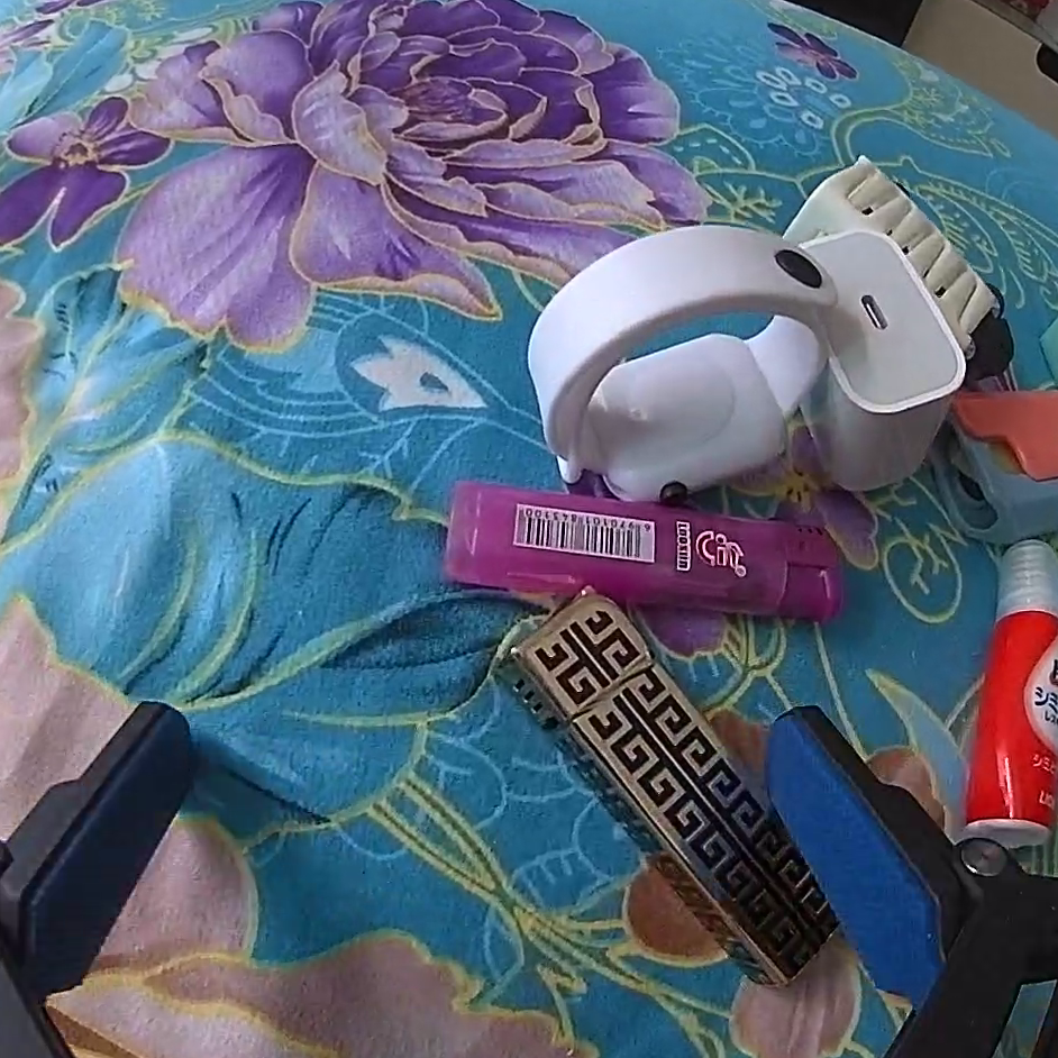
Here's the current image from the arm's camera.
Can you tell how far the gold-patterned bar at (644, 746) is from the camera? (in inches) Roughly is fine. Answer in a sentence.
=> The gold-patterned bar at (644, 746) lies at roughly 4 in from the camera.
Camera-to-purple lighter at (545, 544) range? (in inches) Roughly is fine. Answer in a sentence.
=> By my estimate, the purple lighter at (545, 544) is 5 in from the camera.
